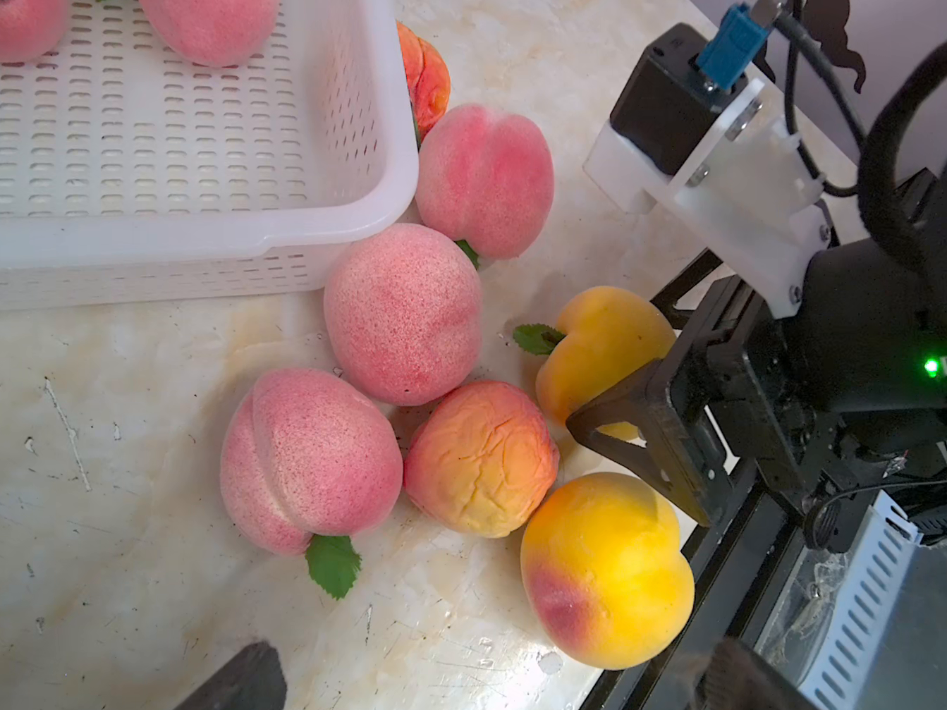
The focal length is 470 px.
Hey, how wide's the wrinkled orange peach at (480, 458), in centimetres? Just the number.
6.3
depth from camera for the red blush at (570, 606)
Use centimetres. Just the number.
20.3
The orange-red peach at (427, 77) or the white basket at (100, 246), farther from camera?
orange-red peach
